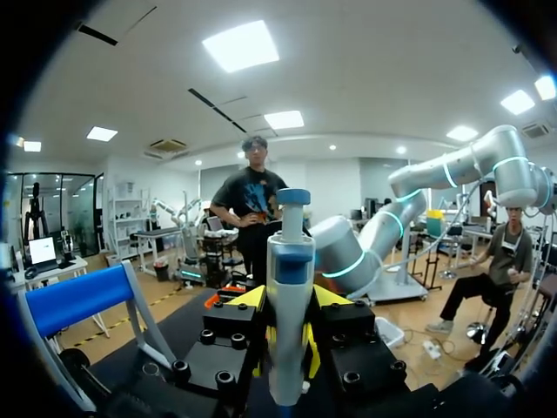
Q: Can you see whether the spot at [167, 117] or the spot at [304, 265] is farther from the camera?
A: The spot at [167, 117].
Q: How far would I have to move to get from the spot at [305, 131] to the spot at [167, 117] in a straight line (feet)? Round it. Write numbers in words.
A: Nine feet.
Q: Can you measure the spot at [439, 223] to the spot at [232, 108] (feet)? Round it. Write numbers in words.
A: Eleven feet.
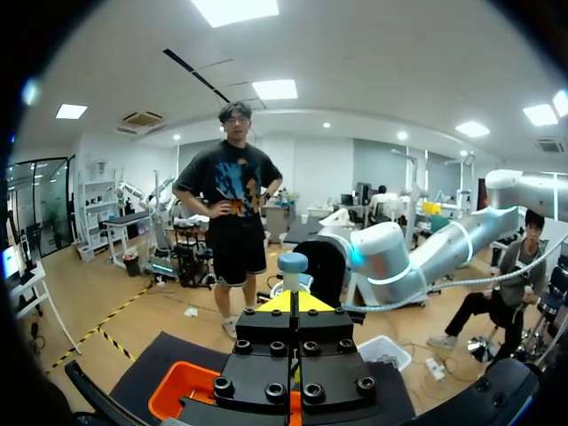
Q: Can you see whether the spot at [201, 89] or the spot at [221, 346] is farther from the camera?
A: The spot at [201, 89].
Q: How far would I have to move to get from the spot at [327, 84] to the spot at [437, 179] in a straight line (feet)? Round it. Write numbers in words.
A: Fifteen feet.
Q: Can you measure the spot at [168, 239] to the spot at [220, 71] (feet)? Round it. Write numbers in words.
A: Eight feet.
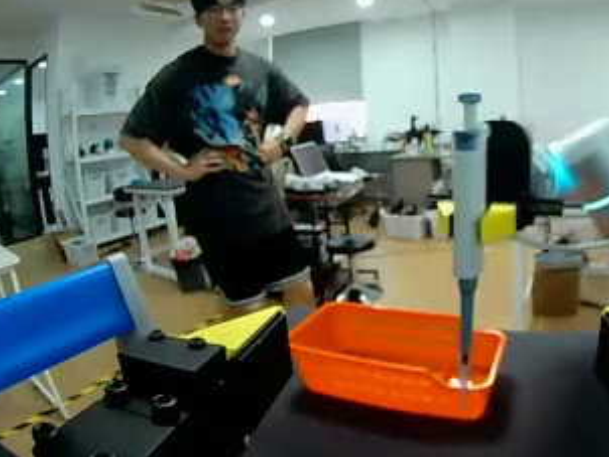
Q: Can you see whether the spot at [156, 105] or the spot at [513, 395] is farther from the camera?
A: The spot at [156, 105].
Q: How far would I have to move to get from the spot at [156, 105] to the spot at [186, 242] in a straight line (feet)? Round it. Write numbers in words.
A: Seven feet.
Q: Can you measure the spot at [593, 286] to the spot at [166, 313] (feet)? Round it. Write numbers in words.
A: Nine feet.
